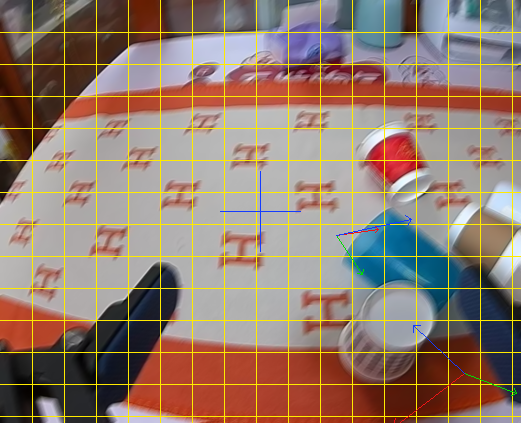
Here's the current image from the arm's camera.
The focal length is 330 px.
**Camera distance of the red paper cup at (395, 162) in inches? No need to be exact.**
About 14 inches.

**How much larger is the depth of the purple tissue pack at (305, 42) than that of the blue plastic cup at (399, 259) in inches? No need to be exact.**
About 12 inches.

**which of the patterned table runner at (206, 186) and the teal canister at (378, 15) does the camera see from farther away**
The teal canister.

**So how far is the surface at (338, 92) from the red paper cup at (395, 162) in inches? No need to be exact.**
About 9 inches.

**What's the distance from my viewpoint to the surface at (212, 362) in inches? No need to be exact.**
About 11 inches.

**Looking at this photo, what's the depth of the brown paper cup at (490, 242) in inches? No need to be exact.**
About 10 inches.

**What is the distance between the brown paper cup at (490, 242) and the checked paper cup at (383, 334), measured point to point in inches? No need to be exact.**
About 6 inches.

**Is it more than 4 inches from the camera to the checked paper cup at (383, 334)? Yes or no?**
Yes.

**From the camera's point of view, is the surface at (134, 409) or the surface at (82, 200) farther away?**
The surface at (82, 200).

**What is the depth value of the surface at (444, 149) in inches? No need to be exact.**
About 17 inches.

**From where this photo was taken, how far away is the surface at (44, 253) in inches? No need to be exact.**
About 15 inches.

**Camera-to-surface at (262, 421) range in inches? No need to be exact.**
About 10 inches.

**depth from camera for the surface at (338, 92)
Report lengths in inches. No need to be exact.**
About 21 inches.

